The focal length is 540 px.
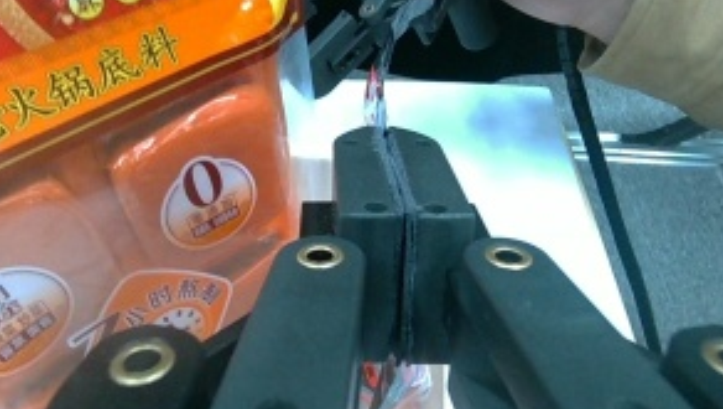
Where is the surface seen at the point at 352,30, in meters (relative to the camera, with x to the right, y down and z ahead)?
(-0.004, -0.079, 0.243)

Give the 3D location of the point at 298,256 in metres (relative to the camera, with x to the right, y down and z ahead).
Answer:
(-0.010, 0.008, 0.080)

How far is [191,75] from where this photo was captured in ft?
0.53

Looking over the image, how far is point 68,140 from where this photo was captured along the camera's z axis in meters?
0.15

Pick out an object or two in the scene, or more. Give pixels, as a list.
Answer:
- thin clear packet (375, 100)

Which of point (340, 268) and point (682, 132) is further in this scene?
point (682, 132)

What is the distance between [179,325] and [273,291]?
0.14 meters

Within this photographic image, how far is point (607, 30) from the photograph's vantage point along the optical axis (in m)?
0.30

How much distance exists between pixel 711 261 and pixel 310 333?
127.7cm

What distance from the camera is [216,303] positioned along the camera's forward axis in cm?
20.8

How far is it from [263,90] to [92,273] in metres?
0.08

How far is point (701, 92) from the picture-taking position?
0.31 m

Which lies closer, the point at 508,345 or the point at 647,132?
the point at 508,345

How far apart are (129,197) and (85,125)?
0.089ft

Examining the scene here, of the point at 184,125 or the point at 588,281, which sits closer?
the point at 184,125

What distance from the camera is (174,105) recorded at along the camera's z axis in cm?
16.1

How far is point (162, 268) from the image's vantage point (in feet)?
0.61

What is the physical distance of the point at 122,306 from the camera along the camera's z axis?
180 millimetres
